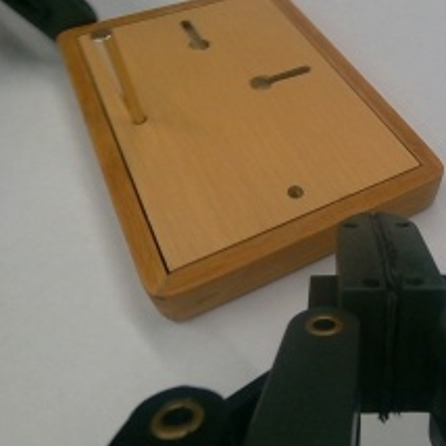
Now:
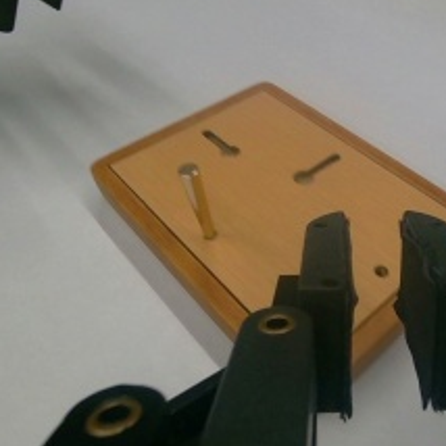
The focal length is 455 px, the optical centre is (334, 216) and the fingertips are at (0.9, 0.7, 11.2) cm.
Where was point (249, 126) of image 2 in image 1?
[231, 23]
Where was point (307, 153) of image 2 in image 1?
[277, 60]
